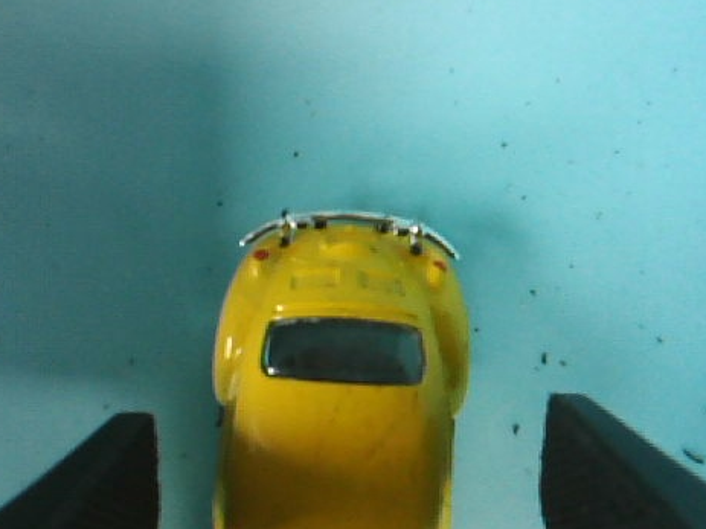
**Question:** Relative to the camera, is the yellow beetle at (336, 462) nearer than the blue box at (64, 125)? True or false?
**Answer:** True

**Question:** Which of the two, point (635, 365) or point (648, 477), is further from the camera?
**Answer:** point (635, 365)

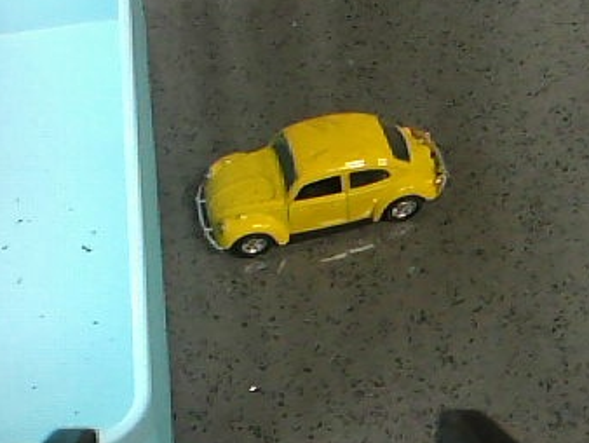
**Question:** Relative to the camera, is point (565, 61) nearer than the car at (323, 182)? True or false?
**Answer:** False

**Question:** Which of the two, point (94, 293) or point (495, 93), is further from the camera?
**Answer:** point (495, 93)

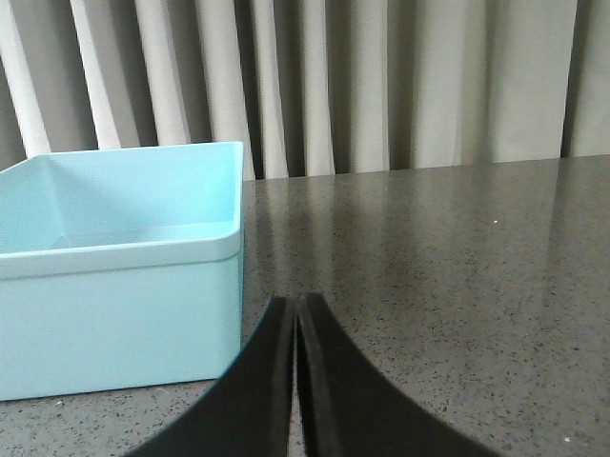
**Question:** Relative to the camera, is point (275, 44) nearer than the blue box at (119, 276)? True or false?
**Answer:** False

**Question:** Which of the two, point (226, 95) or point (590, 310), is further from the camera?
**Answer:** point (226, 95)

